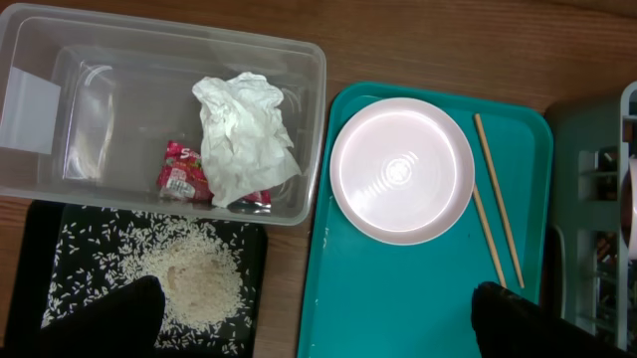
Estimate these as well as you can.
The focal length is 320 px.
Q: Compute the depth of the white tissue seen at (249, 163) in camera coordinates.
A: approx. 0.375m
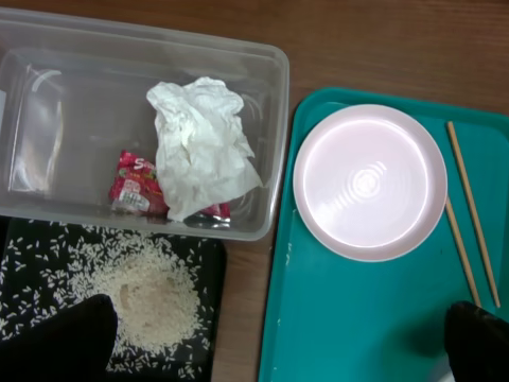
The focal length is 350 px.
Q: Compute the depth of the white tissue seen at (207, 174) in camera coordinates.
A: approx. 0.375m
